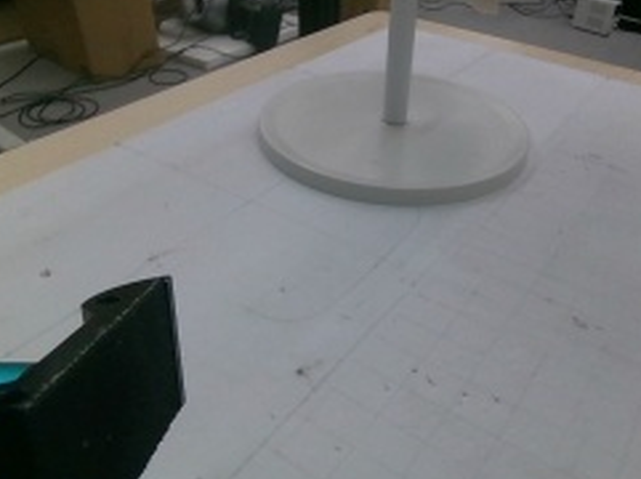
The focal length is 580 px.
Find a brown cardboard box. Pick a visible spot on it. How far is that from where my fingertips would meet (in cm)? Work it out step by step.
Where the fingertips would meet: at (416, 315), depth ≈ 11.4 cm
Brown cardboard box: at (83, 3), depth ≈ 190.5 cm
Ahead = object depth - fingertip depth = 190.5 - 11.4 = 179.1 cm
Right of the fingertips ≈ -95.3 cm
Down from the fingertips ≈ -91.5 cm
Distance = √(ahead² + right² + down²) = √(179.1² + (-95.3)² + (-91.5)²) = 222.6 cm
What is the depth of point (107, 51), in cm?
203.5
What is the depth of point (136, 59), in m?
2.133
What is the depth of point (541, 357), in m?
0.283
